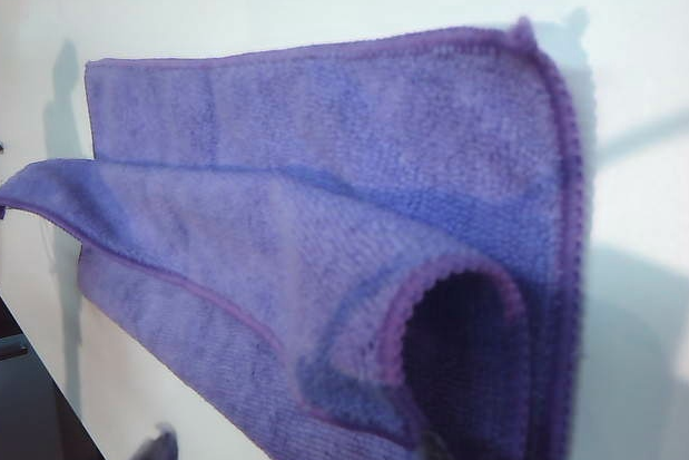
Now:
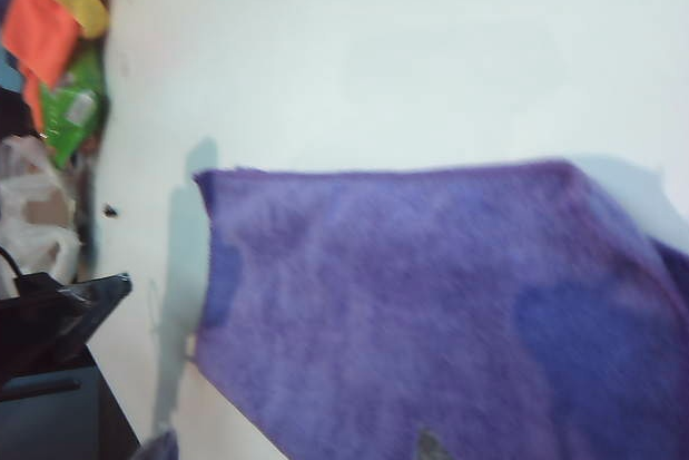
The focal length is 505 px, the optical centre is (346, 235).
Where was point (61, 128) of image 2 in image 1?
out of view
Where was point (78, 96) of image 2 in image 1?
out of view
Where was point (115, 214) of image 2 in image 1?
[1, 149]
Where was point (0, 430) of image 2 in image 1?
out of view
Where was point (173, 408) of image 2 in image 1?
[78, 343]
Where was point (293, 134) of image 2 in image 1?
[136, 10]
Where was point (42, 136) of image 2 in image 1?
out of view
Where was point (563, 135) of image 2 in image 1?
out of view
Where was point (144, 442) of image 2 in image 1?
[61, 385]
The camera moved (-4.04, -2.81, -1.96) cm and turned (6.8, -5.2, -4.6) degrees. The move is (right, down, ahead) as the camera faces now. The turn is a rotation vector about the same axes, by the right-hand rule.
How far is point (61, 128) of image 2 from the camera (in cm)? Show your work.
Match in image 1: out of view, so can't triangulate
Estimated depth ≈ 66.7 cm
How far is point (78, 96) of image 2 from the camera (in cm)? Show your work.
Match in image 1: out of view, so can't triangulate
Estimated depth ≈ 63.3 cm
